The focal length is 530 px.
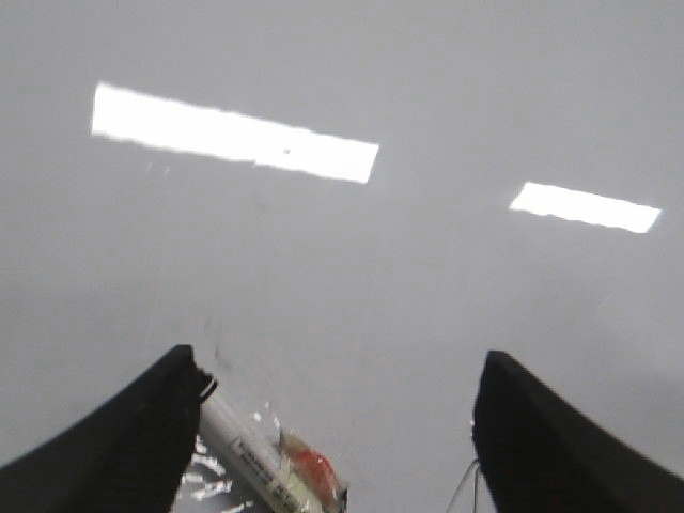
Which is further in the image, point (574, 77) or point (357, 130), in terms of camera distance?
point (574, 77)

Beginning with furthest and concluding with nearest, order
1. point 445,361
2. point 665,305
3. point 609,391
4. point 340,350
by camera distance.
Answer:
point 665,305, point 609,391, point 445,361, point 340,350

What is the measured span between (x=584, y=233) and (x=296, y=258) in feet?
0.703

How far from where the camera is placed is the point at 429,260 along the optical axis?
29.7 cm

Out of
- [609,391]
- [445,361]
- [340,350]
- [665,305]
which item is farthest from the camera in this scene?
[665,305]

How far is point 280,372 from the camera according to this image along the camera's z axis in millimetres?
247

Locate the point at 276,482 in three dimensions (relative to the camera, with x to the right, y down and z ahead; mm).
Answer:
(-30, 112, 240)

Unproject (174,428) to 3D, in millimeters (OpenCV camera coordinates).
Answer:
(-30, 34, 93)

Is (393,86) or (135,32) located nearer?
(135,32)

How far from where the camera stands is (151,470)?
0.276 feet

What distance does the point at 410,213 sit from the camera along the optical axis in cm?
29.5

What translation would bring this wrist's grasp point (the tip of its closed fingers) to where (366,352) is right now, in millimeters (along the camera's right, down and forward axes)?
(12, 27, 154)

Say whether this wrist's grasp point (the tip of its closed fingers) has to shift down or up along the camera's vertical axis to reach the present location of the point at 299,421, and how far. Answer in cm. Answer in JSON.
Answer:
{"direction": "down", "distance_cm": 5.4}

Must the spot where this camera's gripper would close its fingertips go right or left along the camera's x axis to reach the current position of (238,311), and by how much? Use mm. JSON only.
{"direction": "left", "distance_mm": 47}

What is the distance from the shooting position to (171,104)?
0.237m

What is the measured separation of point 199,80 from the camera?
245 mm

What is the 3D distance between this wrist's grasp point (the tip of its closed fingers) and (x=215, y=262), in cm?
13.6

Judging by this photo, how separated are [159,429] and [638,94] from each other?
0.436m

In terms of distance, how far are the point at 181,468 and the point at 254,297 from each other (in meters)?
0.148

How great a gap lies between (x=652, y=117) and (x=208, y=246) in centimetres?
36.3

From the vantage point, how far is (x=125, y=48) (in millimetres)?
230

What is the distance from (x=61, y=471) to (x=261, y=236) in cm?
18.5

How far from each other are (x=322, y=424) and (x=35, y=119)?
0.595ft

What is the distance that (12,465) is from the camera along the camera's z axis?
0.221 feet

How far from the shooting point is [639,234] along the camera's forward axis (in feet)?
1.280

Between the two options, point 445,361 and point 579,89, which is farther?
point 579,89

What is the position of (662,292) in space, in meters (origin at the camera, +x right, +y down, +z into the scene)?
(0.237, 0.042, 0.395)
